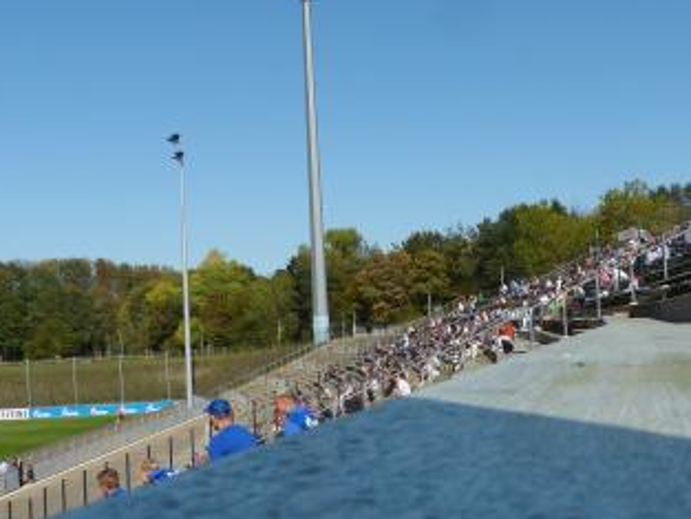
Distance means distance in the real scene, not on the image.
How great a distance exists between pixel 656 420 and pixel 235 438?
473 centimetres

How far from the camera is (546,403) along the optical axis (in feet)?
14.2

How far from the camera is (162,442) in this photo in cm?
4260

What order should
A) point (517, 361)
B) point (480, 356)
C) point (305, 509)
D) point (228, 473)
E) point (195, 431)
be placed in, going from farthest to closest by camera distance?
point (195, 431) > point (480, 356) > point (517, 361) > point (228, 473) > point (305, 509)

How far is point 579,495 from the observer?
81.6 inches

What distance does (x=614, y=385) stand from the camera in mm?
5304

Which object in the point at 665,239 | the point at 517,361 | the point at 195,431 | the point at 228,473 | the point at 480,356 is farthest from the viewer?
the point at 195,431

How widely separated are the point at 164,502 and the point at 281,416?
39.2 ft

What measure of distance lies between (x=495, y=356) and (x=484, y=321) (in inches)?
567

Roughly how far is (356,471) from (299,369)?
55.1 meters

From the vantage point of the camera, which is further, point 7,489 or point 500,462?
point 7,489

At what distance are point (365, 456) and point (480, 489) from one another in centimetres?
56

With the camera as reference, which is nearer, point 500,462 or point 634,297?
point 500,462

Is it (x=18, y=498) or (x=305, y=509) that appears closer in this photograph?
(x=305, y=509)

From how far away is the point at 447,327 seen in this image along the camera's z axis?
44.3 m

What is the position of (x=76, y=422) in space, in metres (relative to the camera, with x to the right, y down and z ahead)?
(-17.47, 10.67, 73.65)

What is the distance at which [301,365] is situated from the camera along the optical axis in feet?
189

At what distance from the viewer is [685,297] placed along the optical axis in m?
30.8

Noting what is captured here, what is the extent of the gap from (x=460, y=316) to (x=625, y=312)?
13658mm

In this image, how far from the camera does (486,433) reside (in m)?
3.22

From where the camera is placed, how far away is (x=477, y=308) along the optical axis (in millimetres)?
50356

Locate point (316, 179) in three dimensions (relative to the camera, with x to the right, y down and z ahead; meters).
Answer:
(-1.73, -4.90, 68.56)

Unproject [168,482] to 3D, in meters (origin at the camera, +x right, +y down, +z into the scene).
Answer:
(-0.34, 0.44, 2.20)
